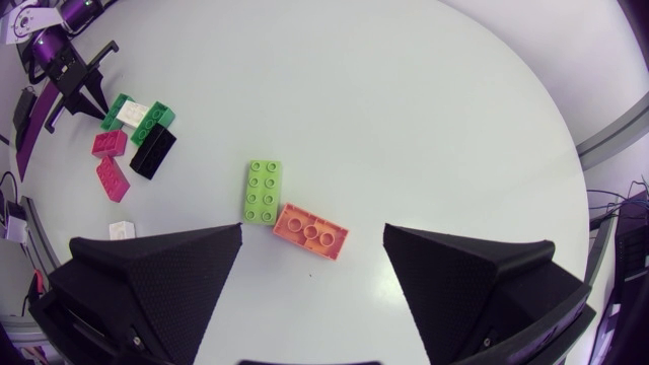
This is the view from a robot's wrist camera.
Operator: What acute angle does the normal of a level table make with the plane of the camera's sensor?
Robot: 74°
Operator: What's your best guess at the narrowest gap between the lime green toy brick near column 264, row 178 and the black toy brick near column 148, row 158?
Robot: 0.112 m
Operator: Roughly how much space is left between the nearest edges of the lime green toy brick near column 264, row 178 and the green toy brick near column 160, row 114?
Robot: 0.134 m
